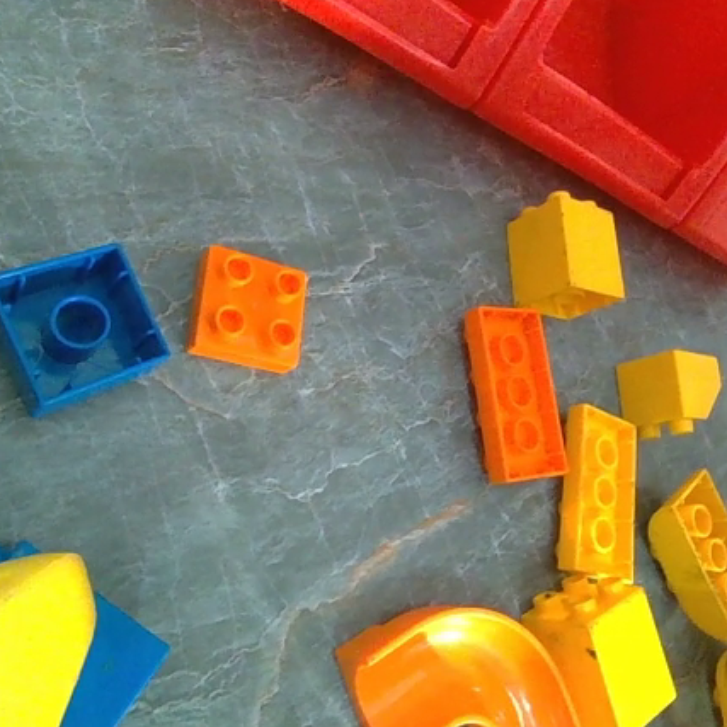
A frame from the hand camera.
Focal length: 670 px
Prompt: If a visual-servo error is the yellow brick at pixel column 562, row 240's pixel position minus the blue brick at pixel column 75, row 327's, does the x part of that error point left or right?
[A] right
[B] left
Response: [A]

Prompt: Where, left or right, would the orange square brick at pixel column 249, row 297 be in a top-bottom flipped copy of the picture?
[A] right
[B] left
Response: [B]

Prompt: Which side of the orange square brick at pixel column 249, row 297, left or right from the camera's view, is farther from the blue brick at pixel column 75, row 327 for a hand to reach in?
[A] left
[B] right
Response: [B]

Prompt: Which direction, left or right, would you tug the yellow brick at pixel column 562, row 240 to get it nearer the middle of the image?
[A] right
[B] left
Response: [B]

